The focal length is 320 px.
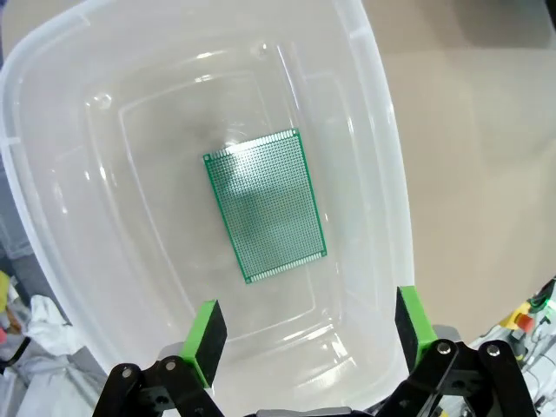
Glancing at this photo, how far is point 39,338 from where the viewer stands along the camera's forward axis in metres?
1.11

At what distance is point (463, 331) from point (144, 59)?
0.52m

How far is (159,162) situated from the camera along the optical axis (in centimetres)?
23.7

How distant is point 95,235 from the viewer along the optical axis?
0.24 meters

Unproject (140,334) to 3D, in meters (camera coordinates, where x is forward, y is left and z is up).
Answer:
(0.272, 0.135, -0.118)

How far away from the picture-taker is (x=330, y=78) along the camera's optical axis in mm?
200

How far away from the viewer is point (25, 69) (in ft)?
0.39

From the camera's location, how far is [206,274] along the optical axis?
0.893ft

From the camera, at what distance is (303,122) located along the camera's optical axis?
10.07 inches

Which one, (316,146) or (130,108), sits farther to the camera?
(316,146)

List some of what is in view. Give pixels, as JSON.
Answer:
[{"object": "clear box", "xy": [382, 155]}]

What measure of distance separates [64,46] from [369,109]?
0.18 m

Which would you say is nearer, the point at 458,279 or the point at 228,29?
the point at 228,29

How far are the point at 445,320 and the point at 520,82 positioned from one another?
1.121ft

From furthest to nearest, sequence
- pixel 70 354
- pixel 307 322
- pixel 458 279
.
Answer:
pixel 70 354 → pixel 458 279 → pixel 307 322

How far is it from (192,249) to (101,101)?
14.7 centimetres

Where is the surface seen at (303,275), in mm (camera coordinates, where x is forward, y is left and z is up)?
(296, -24, -60)

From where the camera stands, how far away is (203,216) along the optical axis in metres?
0.26
